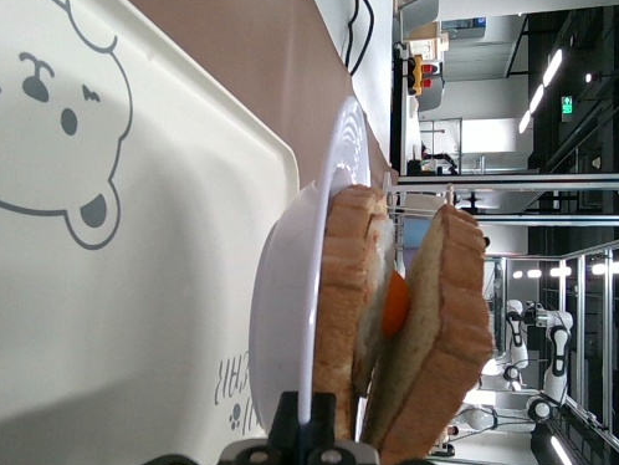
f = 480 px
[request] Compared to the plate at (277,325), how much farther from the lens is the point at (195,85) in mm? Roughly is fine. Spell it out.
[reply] One hundred thirty-nine millimetres
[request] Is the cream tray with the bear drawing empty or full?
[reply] The part of the tray in view is mostly empty.
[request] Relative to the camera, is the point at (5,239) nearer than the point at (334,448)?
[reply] No
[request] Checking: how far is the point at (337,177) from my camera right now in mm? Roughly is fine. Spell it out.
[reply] One hundred ninety-six millimetres
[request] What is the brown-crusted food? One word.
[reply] Bread
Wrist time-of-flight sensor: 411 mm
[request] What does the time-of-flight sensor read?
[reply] 411 mm
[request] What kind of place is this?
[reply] An indoor robotics lab or workshop
